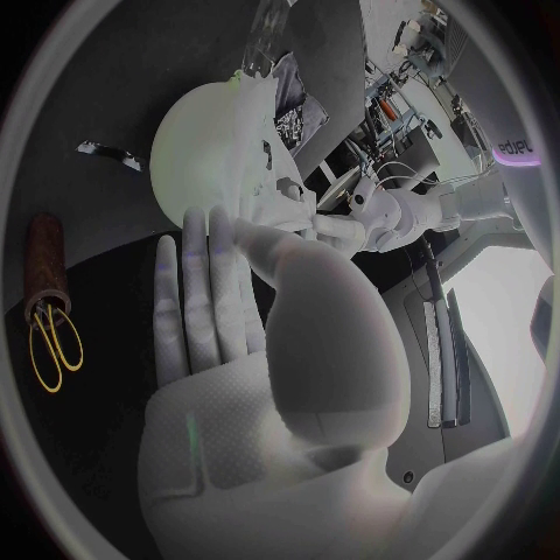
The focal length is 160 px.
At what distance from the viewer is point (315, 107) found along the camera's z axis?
31.4 centimetres

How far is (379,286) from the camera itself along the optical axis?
2.05 m

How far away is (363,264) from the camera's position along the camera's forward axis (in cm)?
215.6

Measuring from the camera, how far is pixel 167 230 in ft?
1.05

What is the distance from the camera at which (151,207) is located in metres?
0.24

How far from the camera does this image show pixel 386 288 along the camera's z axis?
2.02 m

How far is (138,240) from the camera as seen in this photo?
266 mm

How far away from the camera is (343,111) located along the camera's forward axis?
377 millimetres
